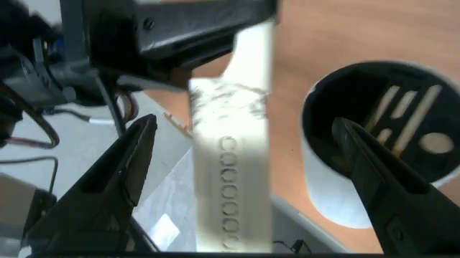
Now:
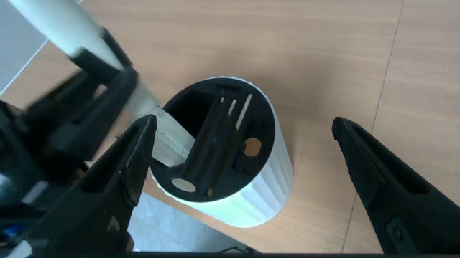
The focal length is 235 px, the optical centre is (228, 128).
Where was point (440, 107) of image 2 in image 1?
out of view
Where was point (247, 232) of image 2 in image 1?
[347, 232]
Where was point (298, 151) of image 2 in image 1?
hidden
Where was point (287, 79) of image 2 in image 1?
hidden
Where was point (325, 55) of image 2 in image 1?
out of view
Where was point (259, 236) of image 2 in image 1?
[361, 241]
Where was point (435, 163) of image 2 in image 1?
out of view
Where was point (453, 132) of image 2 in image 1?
out of view
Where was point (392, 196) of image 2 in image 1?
on the gripper
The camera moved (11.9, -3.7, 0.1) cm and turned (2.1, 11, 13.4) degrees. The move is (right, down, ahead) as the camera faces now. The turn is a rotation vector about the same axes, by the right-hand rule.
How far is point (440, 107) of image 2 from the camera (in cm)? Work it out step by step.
Same point in image 1: out of view, so can't triangulate
Depth by eye ≈ 39.1 cm
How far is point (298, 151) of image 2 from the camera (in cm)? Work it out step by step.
Same point in image 1: hidden, so can't triangulate
Depth by eye ≈ 43.0 cm
